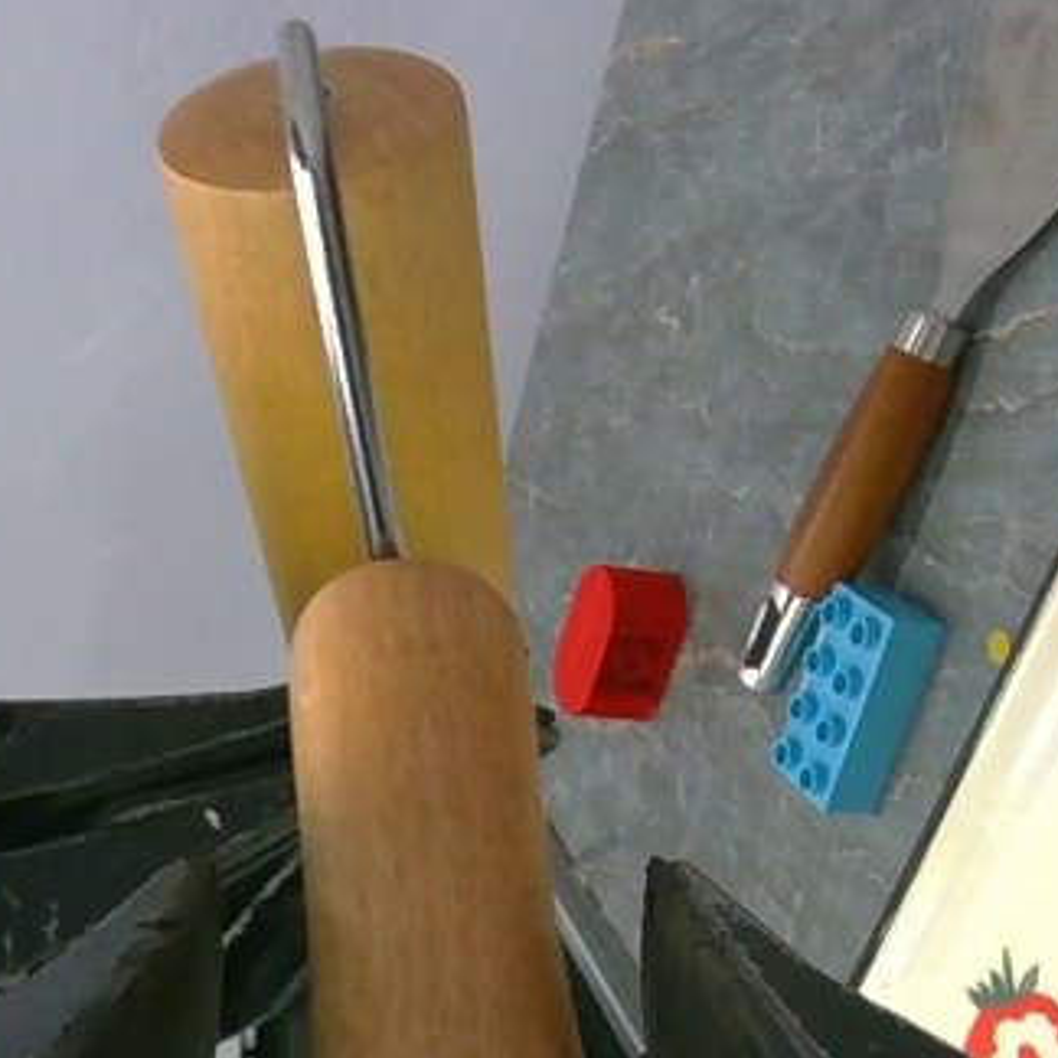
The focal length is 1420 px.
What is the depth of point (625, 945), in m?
0.577
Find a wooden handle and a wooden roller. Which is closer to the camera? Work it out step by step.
Wooden handle: pixel (886, 429), depth: about 40.9 cm
Wooden roller: pixel (396, 109), depth: about 17.7 cm
Compare the depths: 17.7 < 40.9
Answer: wooden roller
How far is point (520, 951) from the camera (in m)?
0.130
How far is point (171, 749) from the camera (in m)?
0.200
